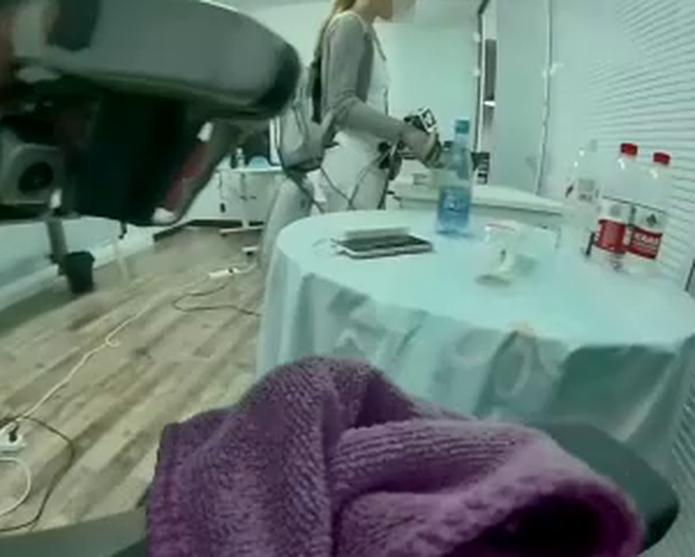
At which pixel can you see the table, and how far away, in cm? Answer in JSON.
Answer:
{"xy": [479, 327], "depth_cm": 35.3}

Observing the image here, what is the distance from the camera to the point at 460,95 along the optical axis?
131.31 inches

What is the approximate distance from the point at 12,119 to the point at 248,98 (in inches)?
4.05

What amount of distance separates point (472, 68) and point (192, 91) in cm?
398.5

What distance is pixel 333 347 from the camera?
46.2 cm

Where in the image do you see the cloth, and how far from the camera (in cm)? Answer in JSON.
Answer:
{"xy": [352, 491], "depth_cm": 6.6}

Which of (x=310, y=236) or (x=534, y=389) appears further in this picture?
(x=310, y=236)

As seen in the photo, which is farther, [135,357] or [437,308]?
[135,357]

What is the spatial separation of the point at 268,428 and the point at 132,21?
11.1 centimetres

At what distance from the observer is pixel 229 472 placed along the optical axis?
2.44 inches

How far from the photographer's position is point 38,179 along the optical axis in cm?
10.9

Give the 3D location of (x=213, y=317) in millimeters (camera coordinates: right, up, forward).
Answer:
(-772, -221, 1909)

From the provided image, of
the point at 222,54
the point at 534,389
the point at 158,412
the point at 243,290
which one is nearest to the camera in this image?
the point at 222,54

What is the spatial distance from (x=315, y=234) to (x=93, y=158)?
54.9 centimetres

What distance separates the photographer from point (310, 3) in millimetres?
3352

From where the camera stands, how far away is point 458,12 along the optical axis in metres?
3.13

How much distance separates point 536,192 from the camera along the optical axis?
1634mm

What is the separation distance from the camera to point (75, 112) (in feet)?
0.35

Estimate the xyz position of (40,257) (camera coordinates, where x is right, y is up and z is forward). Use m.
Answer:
(-2.512, 0.239, 2.237)
